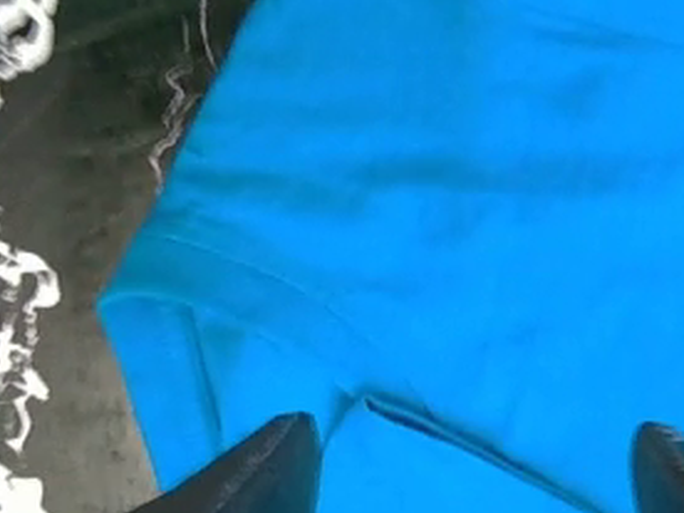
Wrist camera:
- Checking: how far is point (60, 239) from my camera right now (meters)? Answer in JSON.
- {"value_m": 0.295}
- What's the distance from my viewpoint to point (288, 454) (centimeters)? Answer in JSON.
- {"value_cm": 13.6}
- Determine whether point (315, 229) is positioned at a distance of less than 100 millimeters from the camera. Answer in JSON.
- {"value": false}
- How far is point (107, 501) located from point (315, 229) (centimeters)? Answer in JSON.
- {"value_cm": 10.8}
